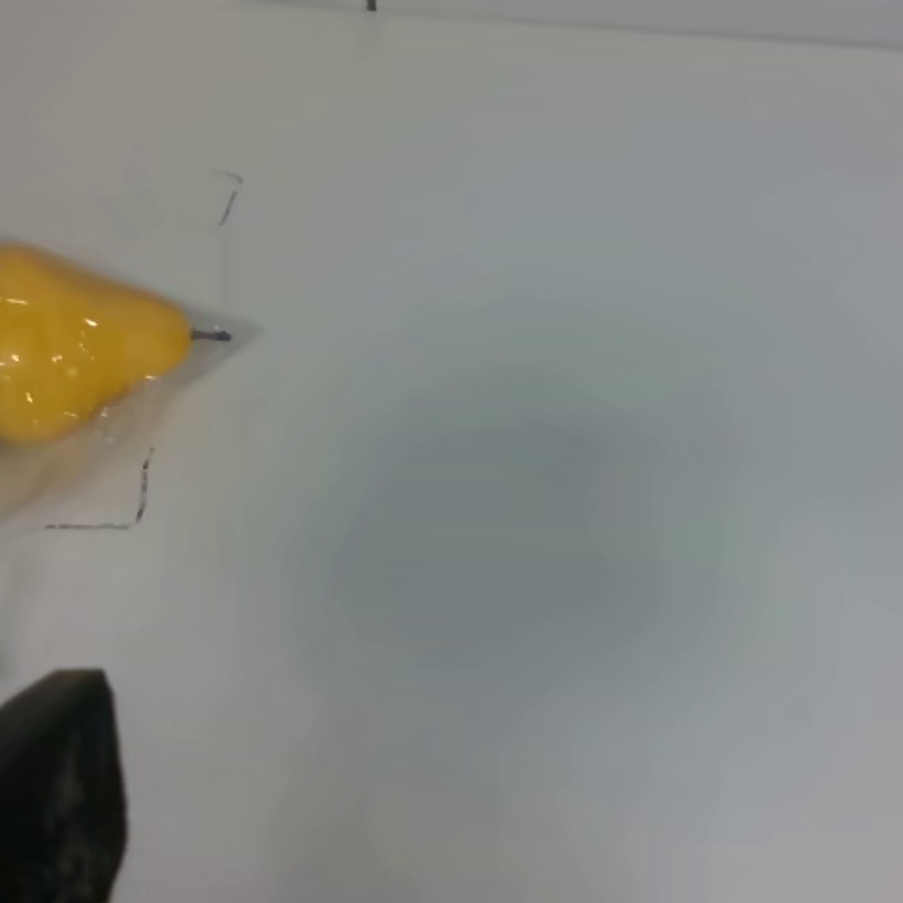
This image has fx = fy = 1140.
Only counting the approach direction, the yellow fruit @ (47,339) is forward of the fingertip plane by 33 cm.
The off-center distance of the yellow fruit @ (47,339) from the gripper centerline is 17 cm left.
